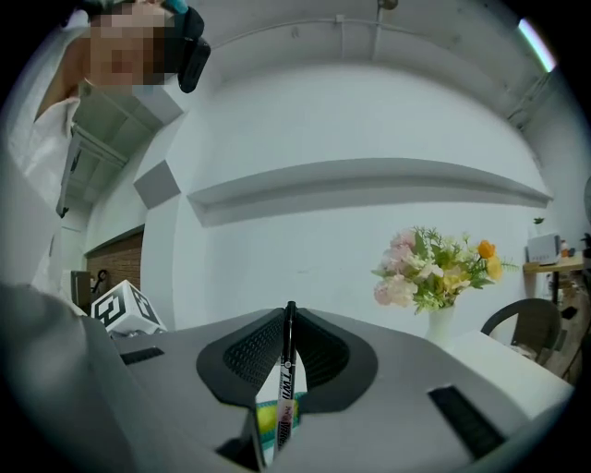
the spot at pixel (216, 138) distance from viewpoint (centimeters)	67.8
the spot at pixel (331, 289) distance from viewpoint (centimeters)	58.1
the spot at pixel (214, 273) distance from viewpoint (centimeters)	69.7
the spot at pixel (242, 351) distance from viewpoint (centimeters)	6.2
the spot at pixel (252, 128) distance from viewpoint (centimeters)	63.2
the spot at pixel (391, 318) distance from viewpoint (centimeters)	50.4
